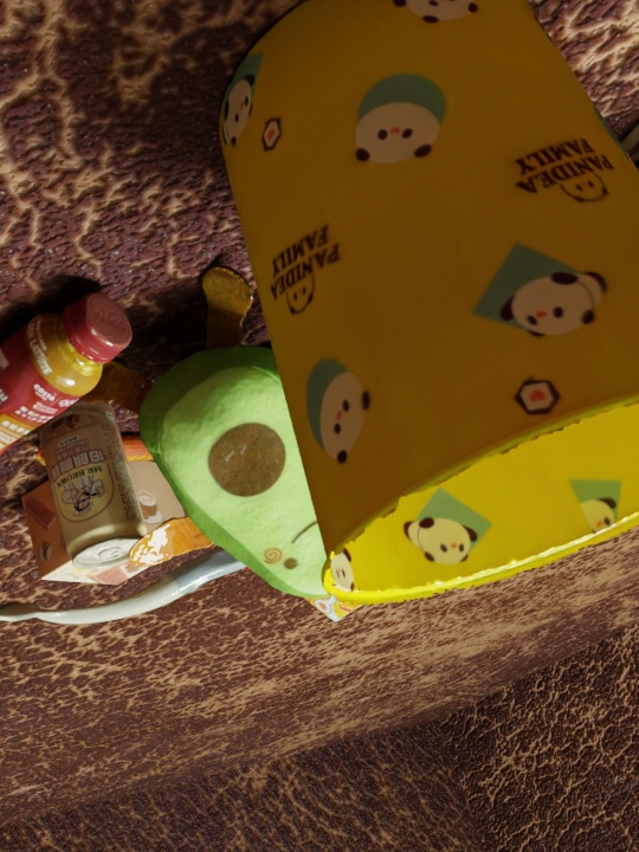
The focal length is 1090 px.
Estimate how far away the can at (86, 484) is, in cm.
79.3
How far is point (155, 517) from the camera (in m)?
0.884
